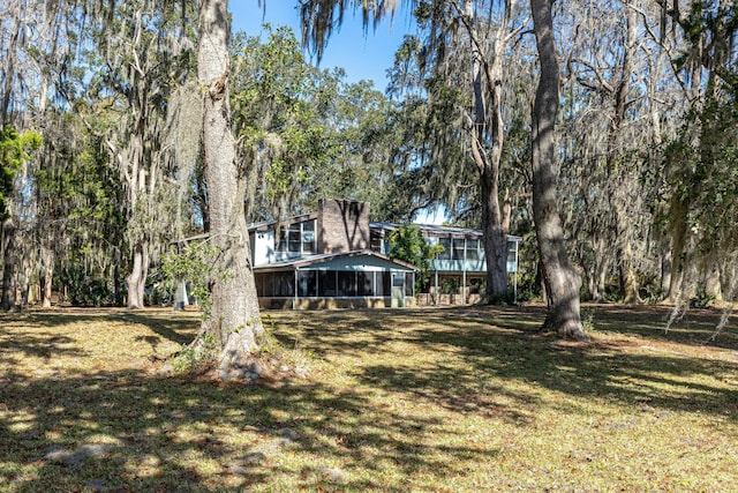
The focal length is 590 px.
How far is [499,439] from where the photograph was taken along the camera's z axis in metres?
5.60

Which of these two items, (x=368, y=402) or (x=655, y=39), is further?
(x=655, y=39)

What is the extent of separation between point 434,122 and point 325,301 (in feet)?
34.1

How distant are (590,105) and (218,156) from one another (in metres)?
17.4

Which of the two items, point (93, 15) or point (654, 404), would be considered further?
point (93, 15)

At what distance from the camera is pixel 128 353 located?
923 cm

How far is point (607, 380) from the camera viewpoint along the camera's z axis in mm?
8281

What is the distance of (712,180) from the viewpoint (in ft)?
21.3

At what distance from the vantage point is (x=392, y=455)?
5.07 meters

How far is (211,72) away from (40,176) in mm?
20687

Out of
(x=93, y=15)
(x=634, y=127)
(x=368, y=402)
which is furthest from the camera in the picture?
(x=634, y=127)

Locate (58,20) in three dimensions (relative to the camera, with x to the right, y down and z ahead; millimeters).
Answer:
(-6091, -4430, 11602)

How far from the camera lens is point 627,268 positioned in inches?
1060

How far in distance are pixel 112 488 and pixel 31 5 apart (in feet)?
42.6

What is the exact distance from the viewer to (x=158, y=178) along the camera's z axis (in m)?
25.5

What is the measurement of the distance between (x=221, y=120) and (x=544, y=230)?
266 inches

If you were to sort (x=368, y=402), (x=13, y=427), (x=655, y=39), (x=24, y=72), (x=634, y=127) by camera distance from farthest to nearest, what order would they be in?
(x=634, y=127), (x=655, y=39), (x=24, y=72), (x=368, y=402), (x=13, y=427)

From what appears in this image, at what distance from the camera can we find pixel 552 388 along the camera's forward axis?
307 inches

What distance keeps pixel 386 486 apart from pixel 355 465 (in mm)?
519

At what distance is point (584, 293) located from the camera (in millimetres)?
39156

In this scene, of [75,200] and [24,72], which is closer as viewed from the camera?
[24,72]

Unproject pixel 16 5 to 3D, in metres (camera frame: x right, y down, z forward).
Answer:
(-7.25, -4.96, 12.19)

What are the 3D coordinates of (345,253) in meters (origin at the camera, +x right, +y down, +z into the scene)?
(-1.15, 0.34, 28.81)
